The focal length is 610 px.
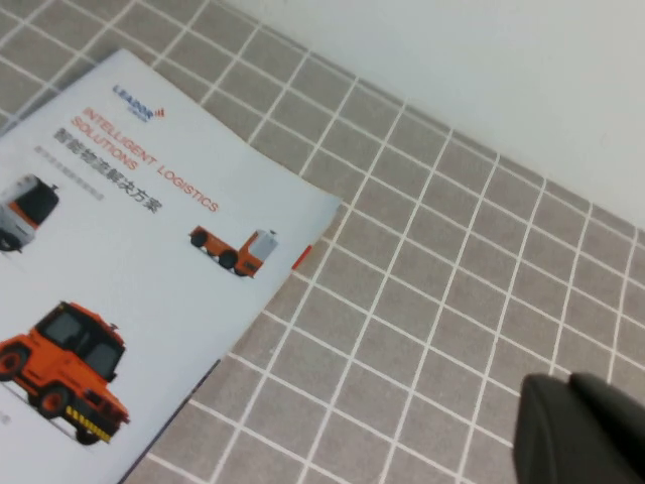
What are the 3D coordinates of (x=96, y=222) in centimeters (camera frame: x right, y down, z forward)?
(-15.2, -2.2, 41.5)

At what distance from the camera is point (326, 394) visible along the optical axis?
16.14 inches

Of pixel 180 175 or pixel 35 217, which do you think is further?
pixel 180 175

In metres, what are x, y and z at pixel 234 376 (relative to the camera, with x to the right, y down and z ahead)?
(-0.057, 0.079, 0.397)

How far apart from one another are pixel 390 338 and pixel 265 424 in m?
0.112

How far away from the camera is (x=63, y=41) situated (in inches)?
18.43

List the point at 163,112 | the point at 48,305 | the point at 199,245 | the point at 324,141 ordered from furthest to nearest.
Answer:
the point at 324,141
the point at 163,112
the point at 199,245
the point at 48,305

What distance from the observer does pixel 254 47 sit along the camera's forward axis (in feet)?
1.738

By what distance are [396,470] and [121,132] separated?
12.05 inches

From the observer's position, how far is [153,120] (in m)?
0.464

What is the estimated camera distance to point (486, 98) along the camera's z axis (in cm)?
51.8

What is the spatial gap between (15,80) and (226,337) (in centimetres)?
24.0

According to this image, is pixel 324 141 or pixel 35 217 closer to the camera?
pixel 35 217

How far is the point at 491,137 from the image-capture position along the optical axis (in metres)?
0.550

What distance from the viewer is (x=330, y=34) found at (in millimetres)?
530

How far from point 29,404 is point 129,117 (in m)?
0.217

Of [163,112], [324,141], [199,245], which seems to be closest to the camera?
[199,245]

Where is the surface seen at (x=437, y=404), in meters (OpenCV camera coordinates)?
(0.082, 0.105, 0.431)

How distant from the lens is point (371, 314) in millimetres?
448

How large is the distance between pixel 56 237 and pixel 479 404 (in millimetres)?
312

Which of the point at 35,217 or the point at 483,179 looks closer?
the point at 35,217

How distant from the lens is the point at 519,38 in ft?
1.515

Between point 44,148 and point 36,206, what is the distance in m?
0.045
